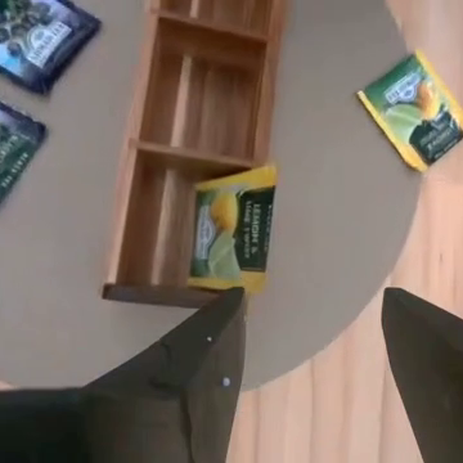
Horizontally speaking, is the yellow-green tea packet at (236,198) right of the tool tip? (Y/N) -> N
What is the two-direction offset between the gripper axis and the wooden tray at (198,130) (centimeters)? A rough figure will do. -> 7 cm to the left, 2 cm up
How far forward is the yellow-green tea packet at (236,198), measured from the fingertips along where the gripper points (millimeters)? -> about 127 mm
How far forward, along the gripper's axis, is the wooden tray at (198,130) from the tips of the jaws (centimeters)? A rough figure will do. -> about 18 cm
